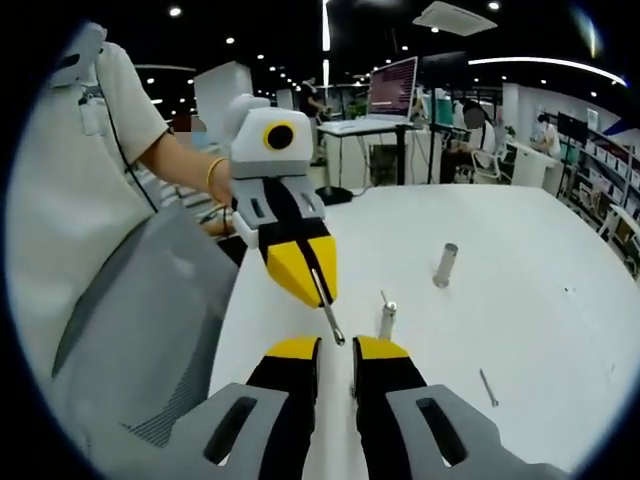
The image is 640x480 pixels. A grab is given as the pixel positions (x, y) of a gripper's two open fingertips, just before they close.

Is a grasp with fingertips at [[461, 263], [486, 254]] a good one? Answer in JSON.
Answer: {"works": false, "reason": "misses"}

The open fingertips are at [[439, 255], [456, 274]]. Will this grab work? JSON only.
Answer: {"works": true}

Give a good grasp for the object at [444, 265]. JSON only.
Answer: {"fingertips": [[432, 260], [459, 269]]}

